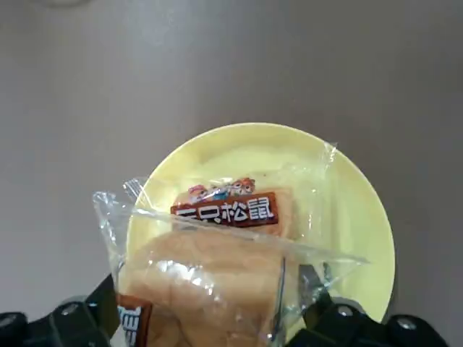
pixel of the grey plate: Not found.
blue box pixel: Not visible.
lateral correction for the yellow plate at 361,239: right
